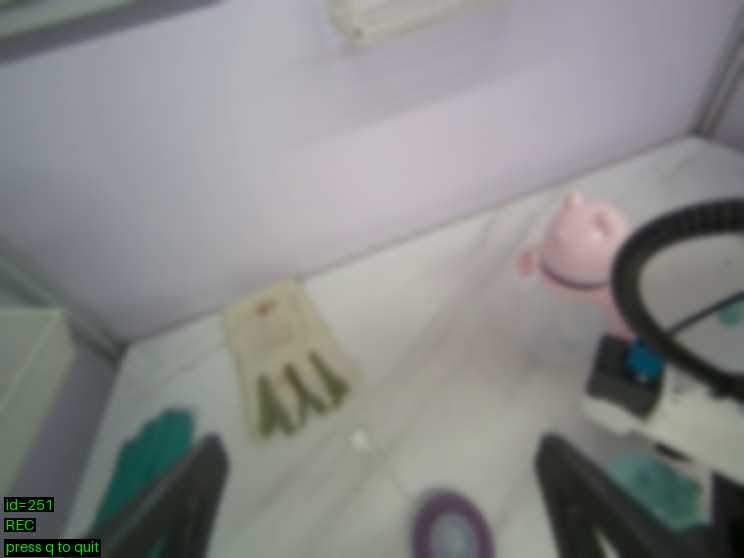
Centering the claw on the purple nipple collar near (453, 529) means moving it 5.6 cm right and 21.0 cm down.
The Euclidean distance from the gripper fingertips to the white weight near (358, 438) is 27.3 cm.
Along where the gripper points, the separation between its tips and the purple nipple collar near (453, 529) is 8.2 cm.
